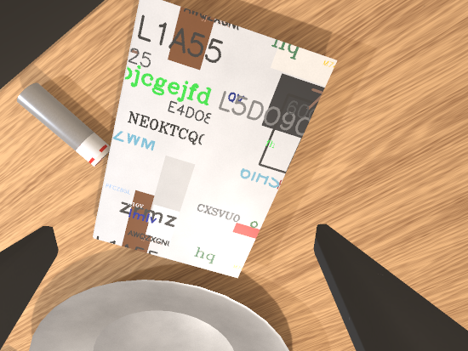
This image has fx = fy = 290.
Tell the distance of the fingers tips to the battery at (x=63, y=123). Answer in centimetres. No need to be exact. Distance is 13 cm.
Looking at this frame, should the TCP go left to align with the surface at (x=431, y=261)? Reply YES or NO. NO
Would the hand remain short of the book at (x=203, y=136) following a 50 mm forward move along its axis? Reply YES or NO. YES
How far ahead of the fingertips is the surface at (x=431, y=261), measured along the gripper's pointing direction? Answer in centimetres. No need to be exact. That'd be 11 cm.
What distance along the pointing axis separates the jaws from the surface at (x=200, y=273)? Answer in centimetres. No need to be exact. Looks like 11 cm.
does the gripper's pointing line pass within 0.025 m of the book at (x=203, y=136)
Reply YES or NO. YES
